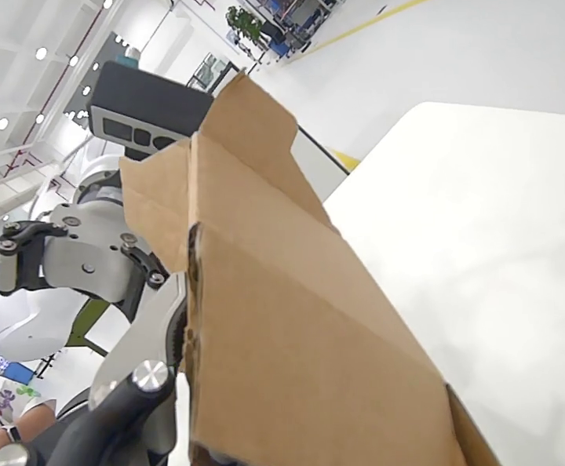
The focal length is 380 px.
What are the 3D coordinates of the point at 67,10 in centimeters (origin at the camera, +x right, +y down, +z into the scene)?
(-308.8, -328.6, 509.8)

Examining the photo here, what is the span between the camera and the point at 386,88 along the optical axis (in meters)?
2.039

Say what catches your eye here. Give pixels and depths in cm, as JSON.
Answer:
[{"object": "small green potted plant", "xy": [246, 20], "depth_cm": 409.7}]

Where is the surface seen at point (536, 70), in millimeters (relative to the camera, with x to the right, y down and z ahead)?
(779, -503, 1285)

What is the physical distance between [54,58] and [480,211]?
695.4cm

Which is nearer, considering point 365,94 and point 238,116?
point 238,116

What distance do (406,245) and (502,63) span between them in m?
1.359

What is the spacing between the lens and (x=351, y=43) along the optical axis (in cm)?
295.2

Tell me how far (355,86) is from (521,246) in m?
2.265

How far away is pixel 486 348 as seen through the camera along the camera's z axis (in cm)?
26.5

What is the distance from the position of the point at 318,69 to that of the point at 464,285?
323.3 centimetres

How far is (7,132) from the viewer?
5.487m

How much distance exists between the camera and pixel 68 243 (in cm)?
20.9

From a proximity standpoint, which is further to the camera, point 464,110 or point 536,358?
point 464,110

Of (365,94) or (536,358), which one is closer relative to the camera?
(536,358)

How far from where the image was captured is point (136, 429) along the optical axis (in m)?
0.071

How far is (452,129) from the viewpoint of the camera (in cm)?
45.7

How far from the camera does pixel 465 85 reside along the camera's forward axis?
1530 millimetres
